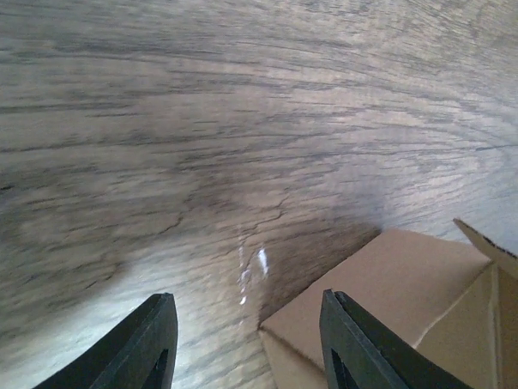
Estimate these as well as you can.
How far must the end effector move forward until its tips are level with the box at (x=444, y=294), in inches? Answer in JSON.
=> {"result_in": 1.0}
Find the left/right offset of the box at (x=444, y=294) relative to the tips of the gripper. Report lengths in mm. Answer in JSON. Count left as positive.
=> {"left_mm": -73}
